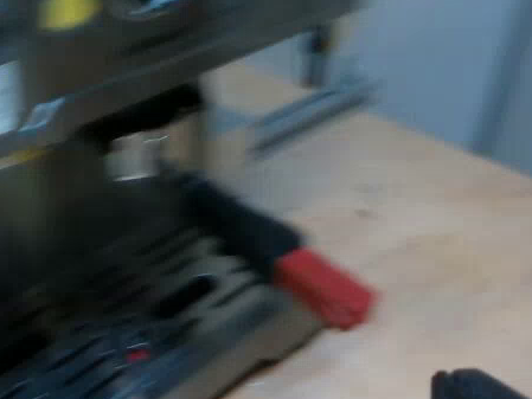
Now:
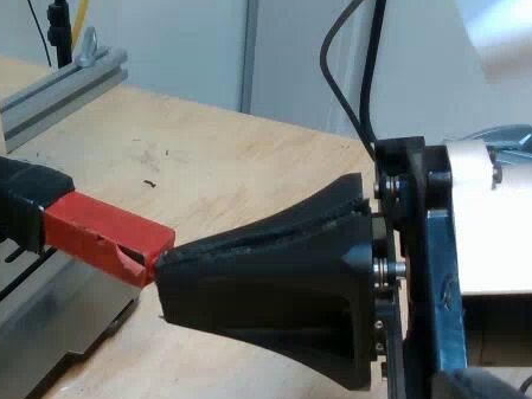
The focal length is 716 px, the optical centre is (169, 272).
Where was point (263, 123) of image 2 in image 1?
[491, 169]
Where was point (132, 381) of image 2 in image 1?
[311, 391]
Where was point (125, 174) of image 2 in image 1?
[344, 201]
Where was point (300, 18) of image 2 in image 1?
out of view
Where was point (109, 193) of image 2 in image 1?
[326, 217]
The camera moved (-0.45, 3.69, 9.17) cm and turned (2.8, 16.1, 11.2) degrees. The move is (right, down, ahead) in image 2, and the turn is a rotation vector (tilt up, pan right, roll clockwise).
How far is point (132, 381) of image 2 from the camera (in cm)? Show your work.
Match in image 1: (311, 391)
Lens distortion: small
Corrected for the turn = (311, 391) rotated by (-2.8, -16.1, -11.2) degrees = (133, 414)
Disparity in y = 414 - 381 = 33 px
Pixels from centre = 414 - 272 = 142 px
Depth = (focal length · move down - pixels from centre · move ahead) / disparity = (716 · 3.69 - 142 · 9.17) / 33 = (2642.04 - 1302.14) / 33 = 1339.9 / 33 = 40.6 cm
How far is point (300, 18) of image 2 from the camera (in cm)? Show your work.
Match in image 1: out of view, so can't triangulate
Estimated depth ≈ 137.7 cm
